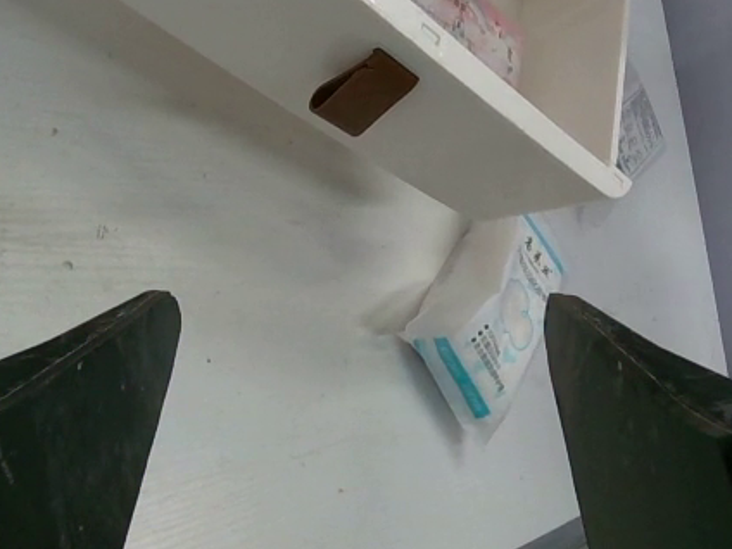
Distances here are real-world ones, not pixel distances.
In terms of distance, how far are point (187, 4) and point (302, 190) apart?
0.500ft

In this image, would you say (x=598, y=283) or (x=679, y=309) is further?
(x=679, y=309)

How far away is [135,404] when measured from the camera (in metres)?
0.131

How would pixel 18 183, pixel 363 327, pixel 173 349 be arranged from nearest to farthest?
pixel 173 349, pixel 18 183, pixel 363 327

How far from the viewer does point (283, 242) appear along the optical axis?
35.1cm

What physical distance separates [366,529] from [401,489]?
3.1 centimetres

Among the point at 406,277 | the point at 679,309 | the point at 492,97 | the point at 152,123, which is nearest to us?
the point at 492,97

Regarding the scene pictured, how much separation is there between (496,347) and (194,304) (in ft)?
0.563

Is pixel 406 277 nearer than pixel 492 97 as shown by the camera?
No

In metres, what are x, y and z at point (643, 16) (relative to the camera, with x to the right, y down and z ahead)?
(0.296, -0.275, 0.698)

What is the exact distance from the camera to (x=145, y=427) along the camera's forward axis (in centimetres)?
13.7

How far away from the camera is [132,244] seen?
0.297 meters

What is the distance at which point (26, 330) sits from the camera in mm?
265

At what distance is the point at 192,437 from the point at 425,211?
0.200 metres

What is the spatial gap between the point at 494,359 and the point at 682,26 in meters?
0.612

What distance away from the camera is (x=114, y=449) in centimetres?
12.2

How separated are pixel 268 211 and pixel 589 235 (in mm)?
315

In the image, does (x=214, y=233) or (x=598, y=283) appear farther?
(x=598, y=283)

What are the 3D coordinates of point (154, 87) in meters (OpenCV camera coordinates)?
(-0.098, -0.087, 0.312)

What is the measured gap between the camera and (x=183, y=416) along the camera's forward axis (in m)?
0.304

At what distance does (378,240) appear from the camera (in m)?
0.396

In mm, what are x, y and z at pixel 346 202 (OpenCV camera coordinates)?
(-11, -41, 383)

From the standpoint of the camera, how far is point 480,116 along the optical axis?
9.74 inches
